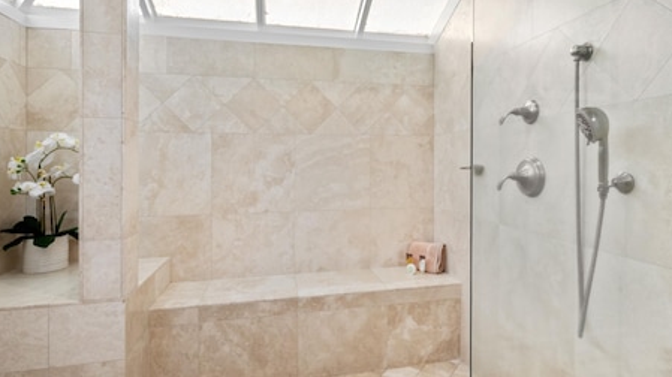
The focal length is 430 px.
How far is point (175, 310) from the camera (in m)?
1.905
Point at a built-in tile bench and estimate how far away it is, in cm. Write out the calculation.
Location: (300, 328)
Edges: (150, 343), (458, 310)
Apparent size = √((458 - 150)² + (343 - 310)²) = 310 px
True size ≈ 147.8 cm
Depth = focal length · true size / apparent size = 430 · 147.8 / 310 = 205.0 cm
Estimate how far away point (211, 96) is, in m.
2.311
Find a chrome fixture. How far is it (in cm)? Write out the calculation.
Location: (623, 181)
Edges: (581, 337), (590, 47)
Apparent size = √((590 - 581)² + (337 - 47)²) = 290 px
True size ≈ 75.5 cm
Depth = focal length · true size / apparent size = 430 · 75.5 / 290 = 111.9 cm
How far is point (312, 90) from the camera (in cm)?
244.2
